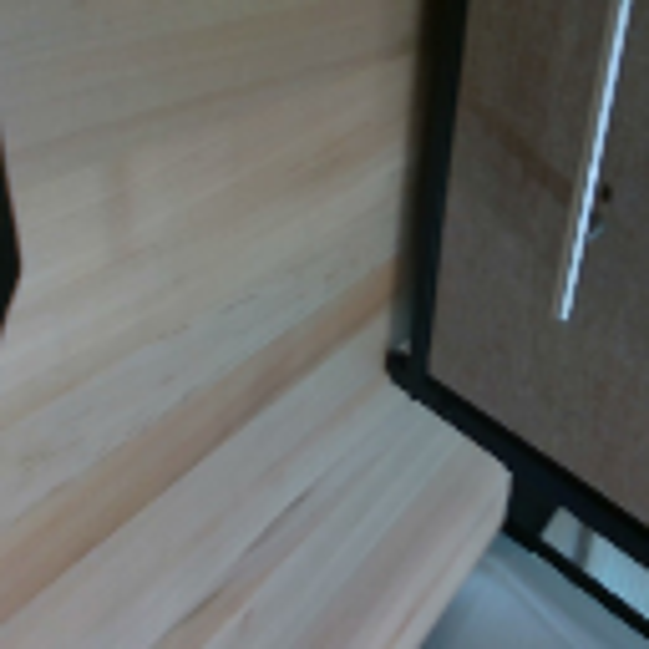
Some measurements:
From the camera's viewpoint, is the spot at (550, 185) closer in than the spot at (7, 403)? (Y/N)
N

